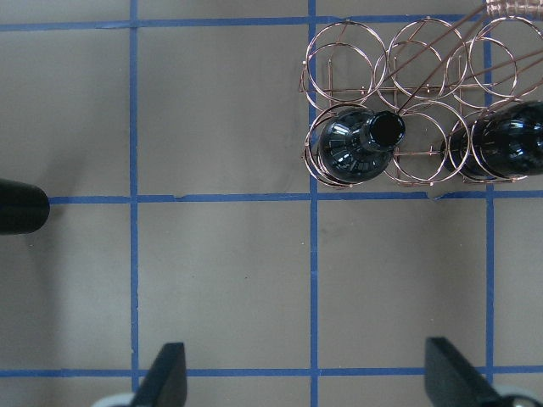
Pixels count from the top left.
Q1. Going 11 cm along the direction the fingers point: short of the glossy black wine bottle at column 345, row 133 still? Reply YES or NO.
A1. YES

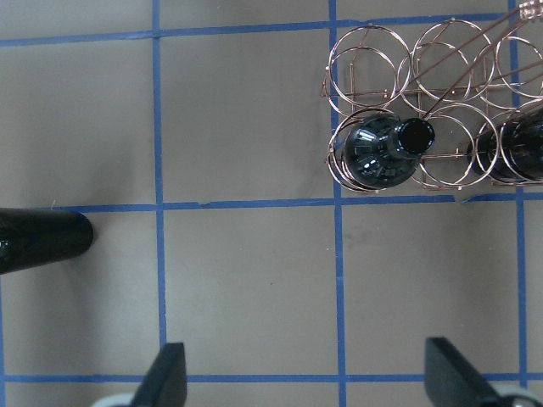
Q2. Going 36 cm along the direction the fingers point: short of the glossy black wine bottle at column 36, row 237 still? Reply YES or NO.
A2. NO

